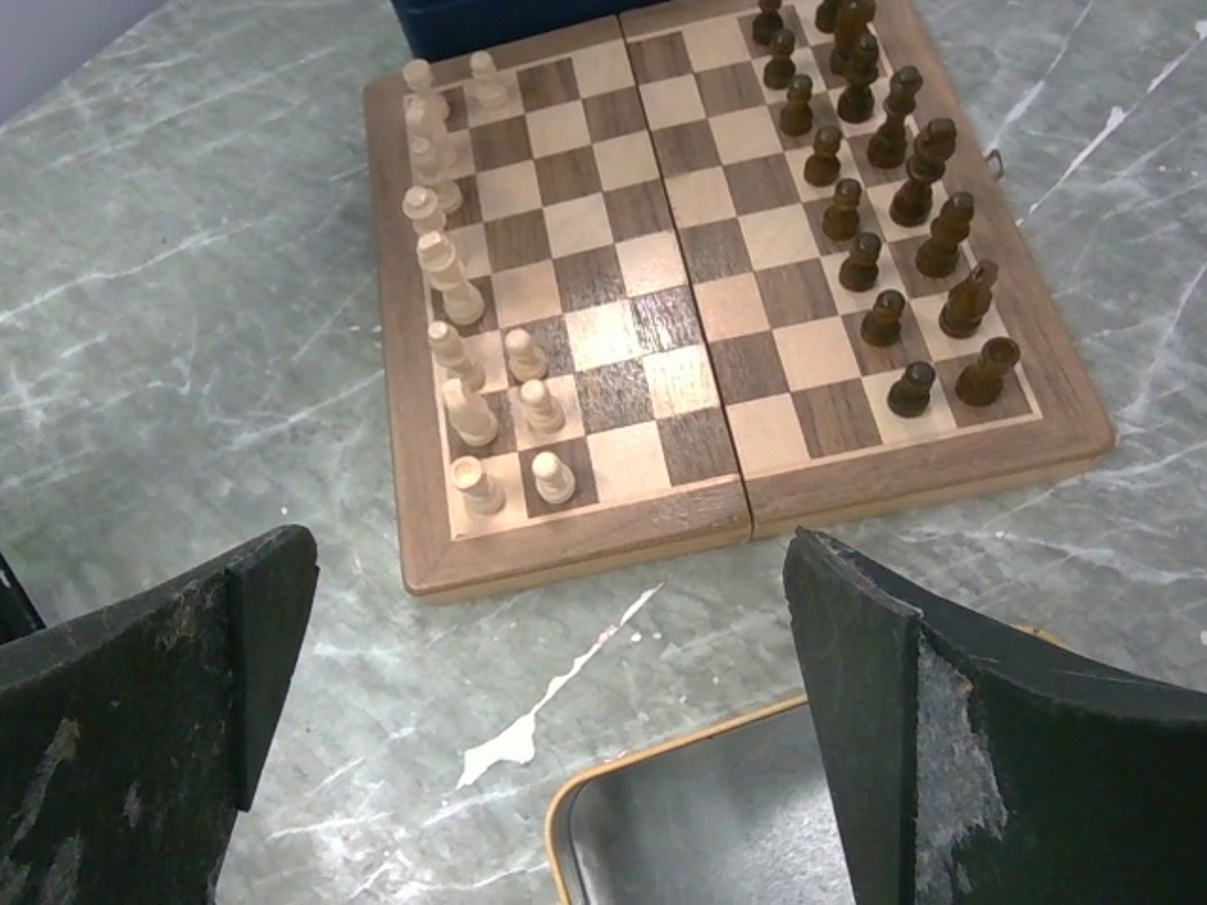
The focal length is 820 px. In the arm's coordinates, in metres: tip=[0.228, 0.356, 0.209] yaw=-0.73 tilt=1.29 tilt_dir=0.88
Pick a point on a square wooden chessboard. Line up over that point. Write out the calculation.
Square wooden chessboard: at (644, 246)
Where the gripper would land: (638, 693)
Offset right in the picture ≈ 0.011 m
Offset up in the picture ≈ 0.195 m
Picture right, in the arm's axes = (cos(yaw), sin(yaw)) = (cos(-0.73), sin(-0.73)) = (0.745, -0.667)
Picture up, in the arm's axes = (-sin(yaw), cos(yaw)) = (0.667, 0.745)
Move = offset right * picture right + offset up * picture up = 0.011 * (0.745, -0.667) + 0.195 * (0.667, 0.745) = (0.138, 0.138) m
Goal = tip + move = (0.228, 0.356) + (0.138, 0.138) = (0.366, 0.494) m
Distance to move = sqrt(0.138^2 + 0.138^2) = 0.195 m
Lined up already (within 0.02 m)? 0.195 >= 0.02, so no
